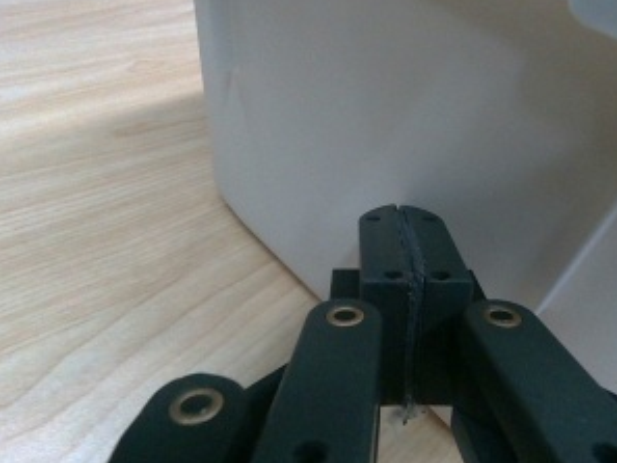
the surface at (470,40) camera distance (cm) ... 7.3
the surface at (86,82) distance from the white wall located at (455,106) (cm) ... 23.1
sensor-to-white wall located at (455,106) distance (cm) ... 8.1
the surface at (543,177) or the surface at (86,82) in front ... surface at (543,177)
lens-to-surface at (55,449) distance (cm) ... 12.4
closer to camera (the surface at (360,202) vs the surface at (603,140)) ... surface at (603,140)
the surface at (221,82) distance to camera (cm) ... 14.8
